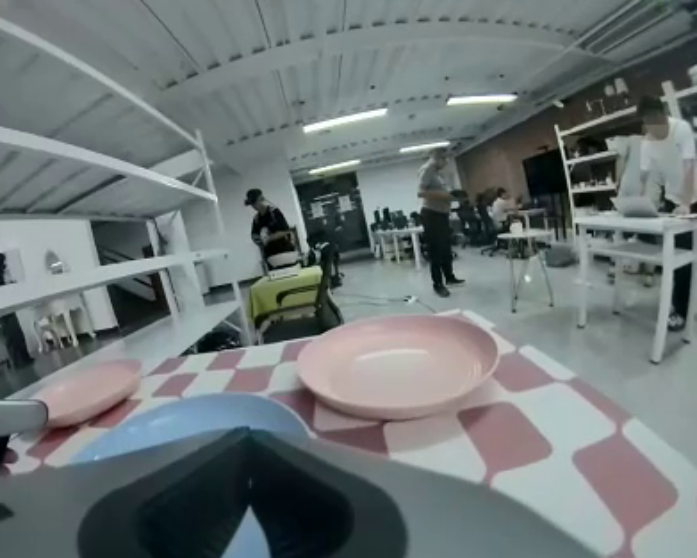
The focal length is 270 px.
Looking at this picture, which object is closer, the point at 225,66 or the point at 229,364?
the point at 229,364

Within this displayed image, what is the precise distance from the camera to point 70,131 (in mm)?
799

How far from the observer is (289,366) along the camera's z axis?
1.320 feet

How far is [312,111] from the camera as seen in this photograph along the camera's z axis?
3860mm

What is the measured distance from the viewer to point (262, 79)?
2.642 m

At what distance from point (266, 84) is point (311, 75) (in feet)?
1.789

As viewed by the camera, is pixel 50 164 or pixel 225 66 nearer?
pixel 50 164

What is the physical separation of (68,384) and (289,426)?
51.9 centimetres

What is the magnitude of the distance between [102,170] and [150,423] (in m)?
0.975

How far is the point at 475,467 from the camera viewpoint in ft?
0.615

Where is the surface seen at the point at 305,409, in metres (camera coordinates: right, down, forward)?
(-0.043, 0.150, 0.289)

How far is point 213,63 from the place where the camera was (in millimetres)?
2041

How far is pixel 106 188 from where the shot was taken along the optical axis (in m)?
0.849

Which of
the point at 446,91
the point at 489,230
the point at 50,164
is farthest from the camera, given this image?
the point at 489,230

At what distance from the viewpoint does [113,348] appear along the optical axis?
3.266 feet

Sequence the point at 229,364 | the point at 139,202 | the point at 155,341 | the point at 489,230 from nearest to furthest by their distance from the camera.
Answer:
1. the point at 229,364
2. the point at 155,341
3. the point at 139,202
4. the point at 489,230

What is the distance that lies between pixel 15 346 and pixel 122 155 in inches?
124.49

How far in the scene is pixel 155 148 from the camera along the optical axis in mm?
1452

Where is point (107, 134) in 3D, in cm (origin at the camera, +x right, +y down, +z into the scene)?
(-125.4, -87.6, 101.4)

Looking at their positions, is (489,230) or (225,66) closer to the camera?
(225,66)

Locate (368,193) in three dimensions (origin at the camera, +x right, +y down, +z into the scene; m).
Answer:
(0.466, -1.823, 5.884)

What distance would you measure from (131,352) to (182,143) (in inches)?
58.12

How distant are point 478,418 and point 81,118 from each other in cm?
172.7
